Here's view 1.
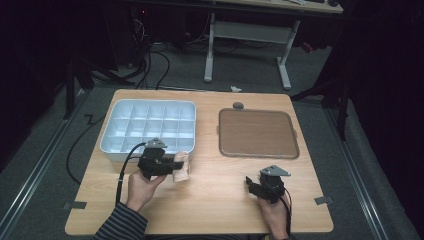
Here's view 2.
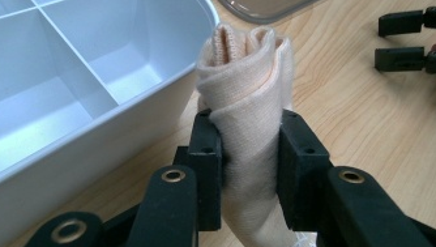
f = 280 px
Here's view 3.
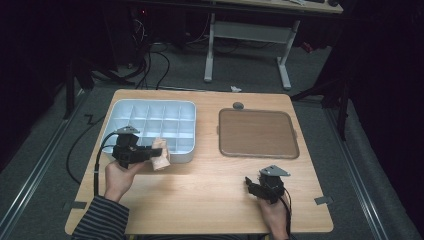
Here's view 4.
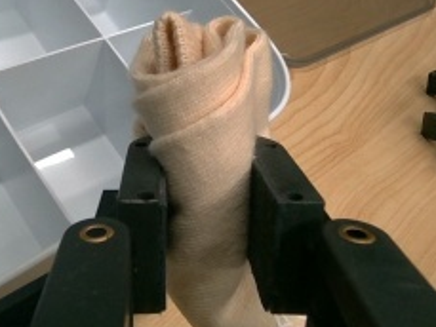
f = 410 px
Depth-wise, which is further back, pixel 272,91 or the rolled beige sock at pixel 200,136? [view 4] Pixel 272,91.
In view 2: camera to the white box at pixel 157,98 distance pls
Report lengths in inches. 4.5 inches.
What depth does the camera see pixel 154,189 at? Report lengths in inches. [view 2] 2.5 inches.
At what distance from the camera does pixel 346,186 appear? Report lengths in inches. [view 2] 2.6 inches.
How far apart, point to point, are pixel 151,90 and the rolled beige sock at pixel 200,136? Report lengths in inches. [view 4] 0.5 inches.
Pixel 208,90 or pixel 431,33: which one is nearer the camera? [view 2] Pixel 208,90.
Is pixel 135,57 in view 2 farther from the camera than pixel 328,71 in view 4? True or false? False.
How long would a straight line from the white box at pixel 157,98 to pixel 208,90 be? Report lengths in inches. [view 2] 1.5 inches.
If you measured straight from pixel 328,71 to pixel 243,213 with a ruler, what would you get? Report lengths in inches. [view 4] 11.3 inches.
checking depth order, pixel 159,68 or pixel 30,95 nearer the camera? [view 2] Pixel 30,95.
